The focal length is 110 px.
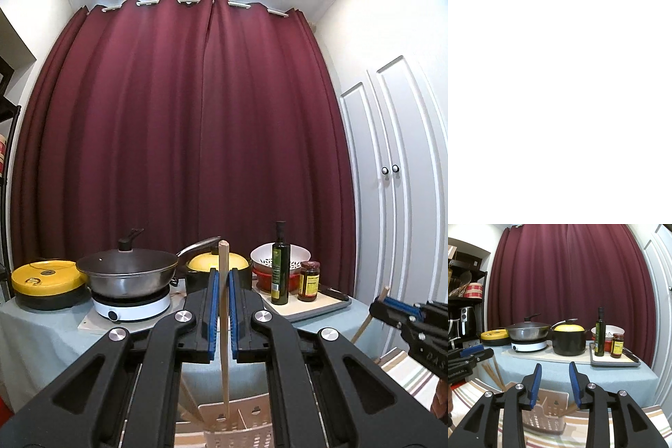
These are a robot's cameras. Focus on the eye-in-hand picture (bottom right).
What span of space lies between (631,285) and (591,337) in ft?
2.061

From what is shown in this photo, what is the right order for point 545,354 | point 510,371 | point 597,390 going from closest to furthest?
point 597,390
point 510,371
point 545,354

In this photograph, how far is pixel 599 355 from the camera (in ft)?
1.819

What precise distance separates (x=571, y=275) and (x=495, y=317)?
0.943 m

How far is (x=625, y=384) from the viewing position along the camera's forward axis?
37.1cm

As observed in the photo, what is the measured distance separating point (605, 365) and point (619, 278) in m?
0.780

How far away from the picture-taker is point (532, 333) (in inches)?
24.05

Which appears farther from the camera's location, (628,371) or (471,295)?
(471,295)

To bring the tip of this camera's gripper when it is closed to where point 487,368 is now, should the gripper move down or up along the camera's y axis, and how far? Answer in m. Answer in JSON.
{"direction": "down", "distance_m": 0.040}

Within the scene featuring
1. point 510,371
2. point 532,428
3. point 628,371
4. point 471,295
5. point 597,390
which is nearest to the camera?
point 597,390

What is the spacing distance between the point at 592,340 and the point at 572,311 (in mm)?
324

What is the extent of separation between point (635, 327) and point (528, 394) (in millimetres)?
968

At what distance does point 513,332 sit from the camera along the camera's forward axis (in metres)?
0.600

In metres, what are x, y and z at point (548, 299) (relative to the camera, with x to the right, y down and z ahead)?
(-0.105, -0.346, 0.963)

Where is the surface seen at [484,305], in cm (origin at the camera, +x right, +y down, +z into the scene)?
(-82.7, -34.2, 90.5)

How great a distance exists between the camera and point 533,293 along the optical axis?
1009mm

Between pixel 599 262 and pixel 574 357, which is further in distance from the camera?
pixel 599 262

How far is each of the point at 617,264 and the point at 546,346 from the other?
98.9 cm

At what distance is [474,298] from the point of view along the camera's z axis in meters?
0.762

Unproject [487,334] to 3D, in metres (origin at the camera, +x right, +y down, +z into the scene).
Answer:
(-0.559, -0.016, 0.681)

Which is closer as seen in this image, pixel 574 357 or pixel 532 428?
pixel 532 428

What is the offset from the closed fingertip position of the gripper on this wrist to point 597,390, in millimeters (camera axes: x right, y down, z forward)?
(33, -2, -61)

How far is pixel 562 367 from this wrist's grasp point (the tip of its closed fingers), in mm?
408

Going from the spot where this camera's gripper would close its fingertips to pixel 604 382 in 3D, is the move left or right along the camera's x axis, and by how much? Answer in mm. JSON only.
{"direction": "right", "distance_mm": 201}

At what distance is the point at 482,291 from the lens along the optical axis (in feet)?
2.840

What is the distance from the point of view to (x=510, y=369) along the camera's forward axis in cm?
52.7

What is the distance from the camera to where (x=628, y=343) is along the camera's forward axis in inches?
31.90
